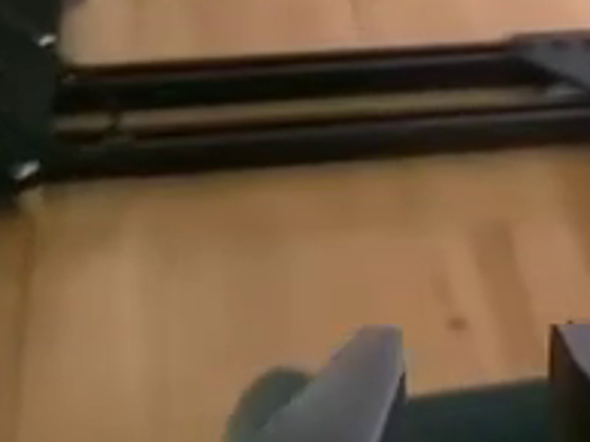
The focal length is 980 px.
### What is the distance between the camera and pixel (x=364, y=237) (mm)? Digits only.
492

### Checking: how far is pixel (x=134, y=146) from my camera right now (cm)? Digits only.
52.0

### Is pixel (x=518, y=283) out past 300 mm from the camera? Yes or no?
yes

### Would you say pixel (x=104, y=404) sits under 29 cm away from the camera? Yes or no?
no

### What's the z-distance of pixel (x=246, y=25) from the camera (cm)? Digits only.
60.6

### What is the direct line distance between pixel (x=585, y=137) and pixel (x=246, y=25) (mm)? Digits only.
217

